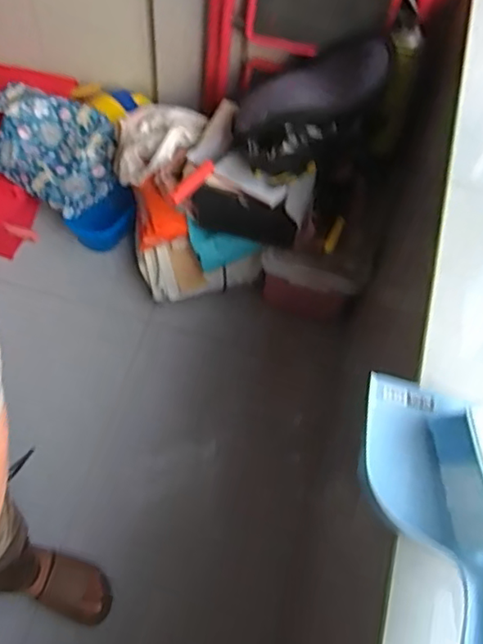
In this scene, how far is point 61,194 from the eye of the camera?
135.6 cm

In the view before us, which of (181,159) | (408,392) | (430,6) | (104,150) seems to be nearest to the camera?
(408,392)

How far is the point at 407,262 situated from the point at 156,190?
54.3cm

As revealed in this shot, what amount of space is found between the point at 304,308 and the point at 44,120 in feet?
2.48

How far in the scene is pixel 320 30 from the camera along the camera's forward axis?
46.15 inches

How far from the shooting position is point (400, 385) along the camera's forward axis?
0.64m

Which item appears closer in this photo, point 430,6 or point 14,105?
point 430,6

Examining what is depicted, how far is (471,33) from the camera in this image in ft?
3.21

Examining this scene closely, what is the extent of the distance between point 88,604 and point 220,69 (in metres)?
1.16

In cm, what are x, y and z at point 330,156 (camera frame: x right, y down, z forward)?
(16.1, -31.0, 113.2)

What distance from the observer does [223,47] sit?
1288mm

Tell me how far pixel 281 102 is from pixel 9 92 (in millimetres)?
666

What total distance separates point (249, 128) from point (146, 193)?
288 mm

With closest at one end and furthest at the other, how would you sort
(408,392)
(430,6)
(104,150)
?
(408,392) < (430,6) < (104,150)

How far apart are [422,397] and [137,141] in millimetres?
903

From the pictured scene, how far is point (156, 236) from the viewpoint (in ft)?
4.10

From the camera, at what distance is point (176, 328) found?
4.479 ft

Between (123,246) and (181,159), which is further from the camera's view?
(123,246)

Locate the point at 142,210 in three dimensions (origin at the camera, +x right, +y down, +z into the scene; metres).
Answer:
(-0.224, -0.244, 1.274)

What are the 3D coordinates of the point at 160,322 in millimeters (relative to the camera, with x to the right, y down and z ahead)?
(-199, 4, 1369)

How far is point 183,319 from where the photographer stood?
1.38 m

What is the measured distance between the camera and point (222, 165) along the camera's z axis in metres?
1.15

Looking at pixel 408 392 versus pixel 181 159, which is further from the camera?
pixel 181 159
